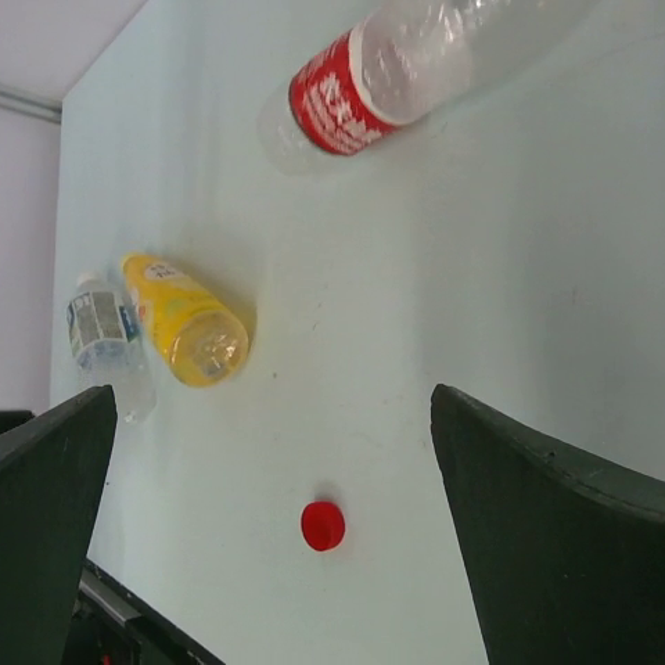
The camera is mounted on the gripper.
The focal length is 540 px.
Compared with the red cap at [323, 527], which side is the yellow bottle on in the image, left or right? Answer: Left
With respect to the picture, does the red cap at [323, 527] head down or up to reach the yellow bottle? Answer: Up
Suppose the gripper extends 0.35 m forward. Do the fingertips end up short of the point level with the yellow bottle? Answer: No
